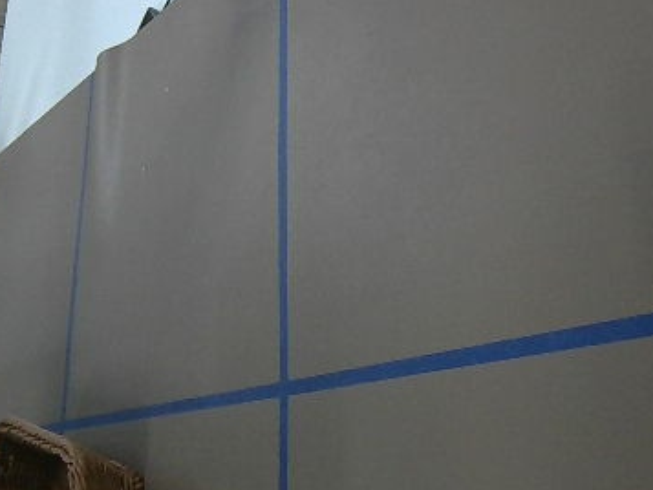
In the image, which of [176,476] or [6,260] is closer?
[176,476]

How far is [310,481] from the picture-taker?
55.8 cm

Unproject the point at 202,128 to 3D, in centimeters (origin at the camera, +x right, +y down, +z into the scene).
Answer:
(-11.0, -10.4, 75.4)

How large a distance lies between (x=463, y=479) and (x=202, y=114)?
1.410ft

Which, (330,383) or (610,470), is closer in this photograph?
(610,470)

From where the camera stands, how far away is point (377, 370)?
20.51 inches

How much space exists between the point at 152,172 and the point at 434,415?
0.447 m

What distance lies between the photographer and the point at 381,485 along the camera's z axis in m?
0.504

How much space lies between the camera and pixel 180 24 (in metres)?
0.828

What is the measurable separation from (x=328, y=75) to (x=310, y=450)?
0.851ft

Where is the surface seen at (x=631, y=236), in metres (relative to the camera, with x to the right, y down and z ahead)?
(0.143, -0.004, 0.387)

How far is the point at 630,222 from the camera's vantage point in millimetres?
389

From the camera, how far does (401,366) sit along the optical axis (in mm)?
503

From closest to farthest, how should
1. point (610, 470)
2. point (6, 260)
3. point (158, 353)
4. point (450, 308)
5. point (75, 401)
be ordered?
point (610, 470) → point (450, 308) → point (158, 353) → point (75, 401) → point (6, 260)

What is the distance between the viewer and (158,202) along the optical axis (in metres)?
0.803

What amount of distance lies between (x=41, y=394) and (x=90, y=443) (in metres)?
0.151

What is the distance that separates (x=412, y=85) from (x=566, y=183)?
0.146 meters

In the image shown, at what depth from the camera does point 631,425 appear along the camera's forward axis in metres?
0.376

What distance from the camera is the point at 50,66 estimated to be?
4.789 feet

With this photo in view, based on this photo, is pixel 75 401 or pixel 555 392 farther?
pixel 75 401

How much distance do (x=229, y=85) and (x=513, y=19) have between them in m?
0.321

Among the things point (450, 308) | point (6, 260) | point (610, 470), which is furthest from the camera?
point (6, 260)

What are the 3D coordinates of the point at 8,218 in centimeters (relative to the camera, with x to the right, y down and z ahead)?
(-42.6, -3.7, 117.0)
